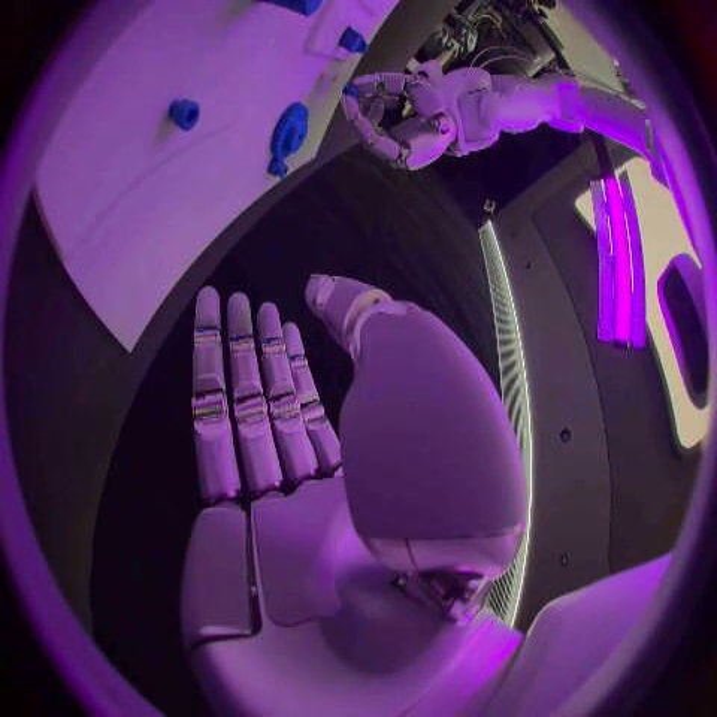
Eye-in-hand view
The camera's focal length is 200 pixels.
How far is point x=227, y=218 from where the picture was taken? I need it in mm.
About 183 millimetres from the camera.
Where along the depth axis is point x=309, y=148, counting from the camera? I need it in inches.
About 10.6 inches from the camera.
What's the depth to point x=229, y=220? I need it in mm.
I'd say 187 millimetres.
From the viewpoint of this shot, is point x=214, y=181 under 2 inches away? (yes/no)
no
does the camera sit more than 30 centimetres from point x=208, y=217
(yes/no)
no
